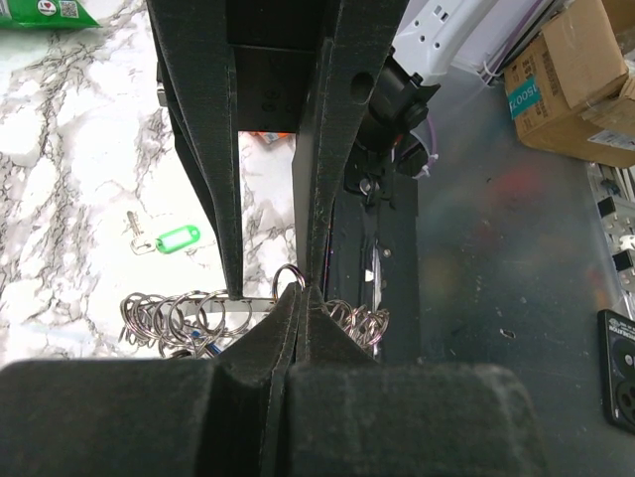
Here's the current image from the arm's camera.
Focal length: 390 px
Okay, how far behind the spot at (x=38, y=167) does the spot at (x=426, y=286) sit (inches)? Tell me briefly.
Around 3.7 in deeper.
Which is closer: the spot at (x=479, y=298), the spot at (x=272, y=261)? Answer in a sentence.
The spot at (x=272, y=261) is in front.
Tell me how far into the scene the spot at (x=584, y=176) sits, measured from the camera. Answer in inches. Tell me briefly.
Roughly 28.9 in.
Could you check which is nearer to the camera, the spot at (x=434, y=326) or the spot at (x=29, y=316)? Tell me briefly.
the spot at (x=29, y=316)
